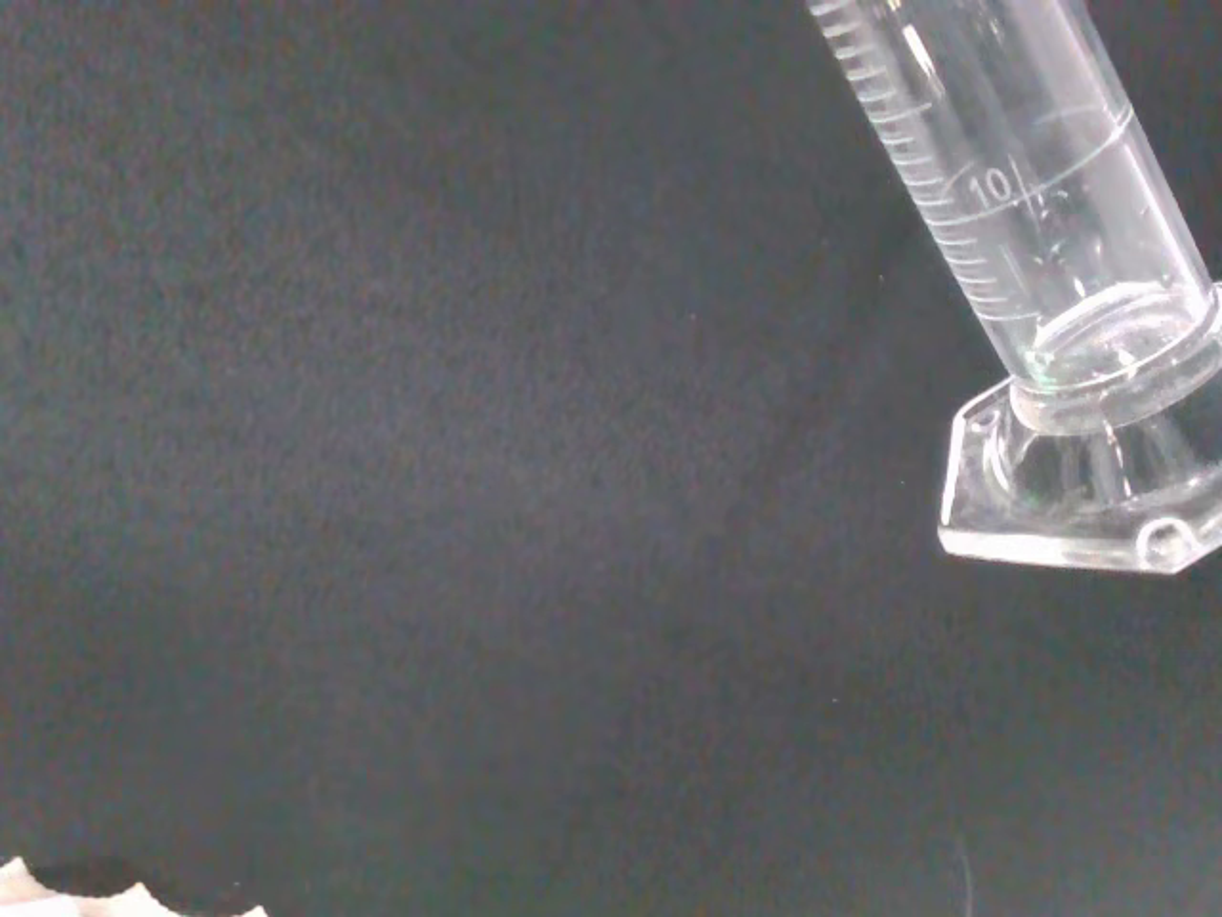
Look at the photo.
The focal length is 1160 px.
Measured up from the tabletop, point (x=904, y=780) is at 0.0 inches.
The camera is 11.7 inches above the tabletop.
